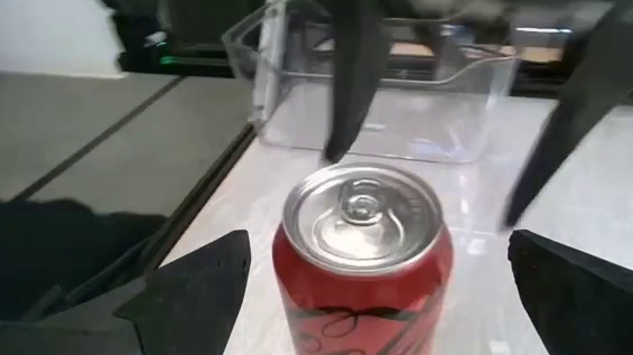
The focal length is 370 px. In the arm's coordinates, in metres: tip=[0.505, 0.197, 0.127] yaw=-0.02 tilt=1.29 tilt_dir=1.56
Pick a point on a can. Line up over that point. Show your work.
Can: pixel (364, 259)
Spot straight below the gripper: (382, 245)
Error right in the picture ≈ -0.005 m
Error up in the picture ≈ -0.008 m
Picture right, in the arm's axes = (cos(yaw), sin(yaw)) = (cos(-0.02), sin(-0.02)) = (1.000, -0.020)
Picture up, in the arm's axes = (-sin(yaw), cos(yaw)) = (0.020, 1.000)
Move = error right × picture right + error up × picture up = -0.005 × (1.000, -0.020) + (-0.008) × (0.020, 1.000) = (-0.005, -0.008) m
Goal = tip + move = (0.505, 0.197) + (-0.005, -0.008) = (0.500, 0.189) m
Distance to move = √((-0.005)² + (-0.008)²) = 0.009 m
Already lined up (within 0.02 m)? 0.009 < 0.02, so yes
